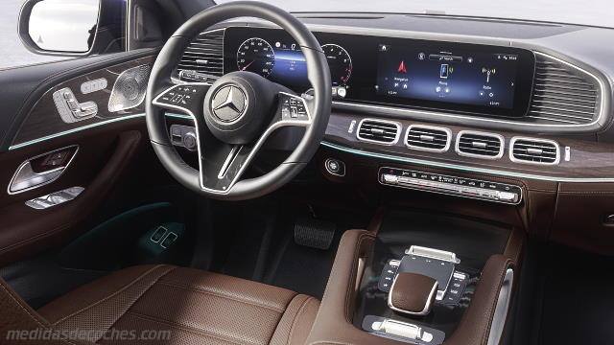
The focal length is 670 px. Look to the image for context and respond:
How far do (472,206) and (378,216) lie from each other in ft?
1.01

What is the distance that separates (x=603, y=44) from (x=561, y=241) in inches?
23.7

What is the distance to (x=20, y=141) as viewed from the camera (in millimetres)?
1857

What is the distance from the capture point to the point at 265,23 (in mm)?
2094

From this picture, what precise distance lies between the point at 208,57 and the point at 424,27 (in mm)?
703

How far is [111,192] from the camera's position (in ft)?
7.30

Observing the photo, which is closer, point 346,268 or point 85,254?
point 346,268

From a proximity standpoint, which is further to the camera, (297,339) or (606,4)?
(606,4)

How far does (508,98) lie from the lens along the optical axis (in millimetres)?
1904

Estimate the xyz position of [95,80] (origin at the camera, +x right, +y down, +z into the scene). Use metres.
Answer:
(-0.66, -0.29, 2.11)

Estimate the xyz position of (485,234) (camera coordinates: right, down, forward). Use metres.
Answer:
(0.55, 0.19, 2.07)

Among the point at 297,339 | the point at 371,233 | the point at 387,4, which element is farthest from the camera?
the point at 387,4

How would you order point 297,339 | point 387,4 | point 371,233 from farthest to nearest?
point 387,4 > point 371,233 > point 297,339

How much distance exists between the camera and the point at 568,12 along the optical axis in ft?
7.38

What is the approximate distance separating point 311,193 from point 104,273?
76 centimetres

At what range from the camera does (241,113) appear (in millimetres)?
1675

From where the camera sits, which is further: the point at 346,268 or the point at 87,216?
the point at 87,216

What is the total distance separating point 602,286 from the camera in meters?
2.27

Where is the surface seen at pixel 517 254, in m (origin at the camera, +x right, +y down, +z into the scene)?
(0.62, 0.24, 1.97)

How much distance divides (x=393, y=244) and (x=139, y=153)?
36.6 inches

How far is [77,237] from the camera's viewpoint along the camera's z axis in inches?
83.8

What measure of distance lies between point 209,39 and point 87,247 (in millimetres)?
791

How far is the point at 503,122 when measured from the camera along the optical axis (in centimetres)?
190
